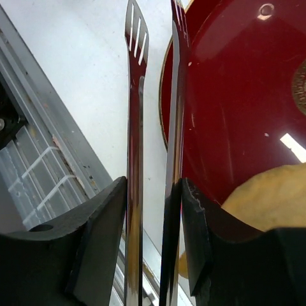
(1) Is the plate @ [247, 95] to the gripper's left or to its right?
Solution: Hmm, right.
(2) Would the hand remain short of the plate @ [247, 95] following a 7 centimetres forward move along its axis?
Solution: Yes
